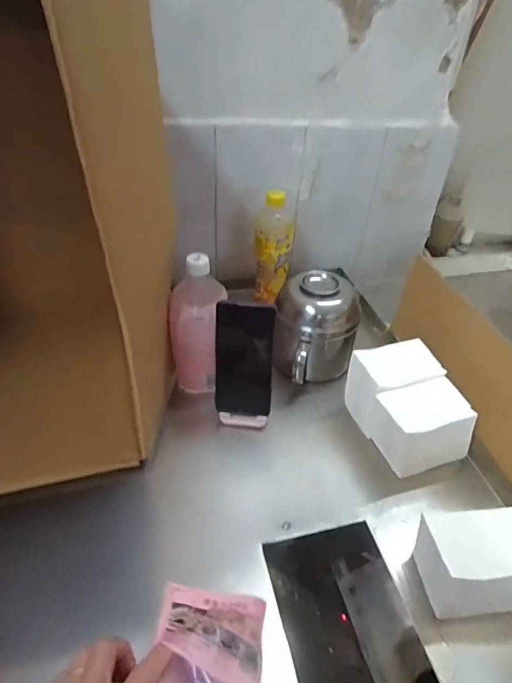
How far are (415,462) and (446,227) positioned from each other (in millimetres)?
713

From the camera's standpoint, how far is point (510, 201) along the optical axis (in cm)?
103.6

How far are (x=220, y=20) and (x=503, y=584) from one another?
2.573ft

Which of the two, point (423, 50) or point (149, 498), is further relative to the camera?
point (423, 50)

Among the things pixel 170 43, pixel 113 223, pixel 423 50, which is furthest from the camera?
pixel 423 50

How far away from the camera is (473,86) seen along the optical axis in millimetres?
872

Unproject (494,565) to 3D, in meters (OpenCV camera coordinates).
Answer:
(0.220, 0.206, 0.387)

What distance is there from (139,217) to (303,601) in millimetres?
451

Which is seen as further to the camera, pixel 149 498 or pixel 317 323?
pixel 317 323

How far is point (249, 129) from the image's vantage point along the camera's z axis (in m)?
0.694

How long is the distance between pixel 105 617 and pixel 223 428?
0.862 ft

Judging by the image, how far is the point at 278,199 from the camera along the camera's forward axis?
685mm

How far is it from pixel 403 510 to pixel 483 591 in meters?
0.133

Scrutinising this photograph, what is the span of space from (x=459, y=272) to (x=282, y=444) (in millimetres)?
664

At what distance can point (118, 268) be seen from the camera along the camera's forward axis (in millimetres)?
381

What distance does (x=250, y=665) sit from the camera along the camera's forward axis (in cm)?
35.8

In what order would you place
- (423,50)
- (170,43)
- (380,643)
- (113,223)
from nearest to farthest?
1. (113,223)
2. (380,643)
3. (170,43)
4. (423,50)

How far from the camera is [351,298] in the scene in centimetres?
63.6

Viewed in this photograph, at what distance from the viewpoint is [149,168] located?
0.383m

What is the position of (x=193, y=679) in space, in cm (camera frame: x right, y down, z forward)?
(-5.3, 28.8, 36.0)

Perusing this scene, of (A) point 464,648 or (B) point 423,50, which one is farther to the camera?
(B) point 423,50

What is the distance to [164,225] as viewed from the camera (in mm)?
435

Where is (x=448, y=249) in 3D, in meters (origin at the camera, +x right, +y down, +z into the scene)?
(0.489, -0.233, 1.081)
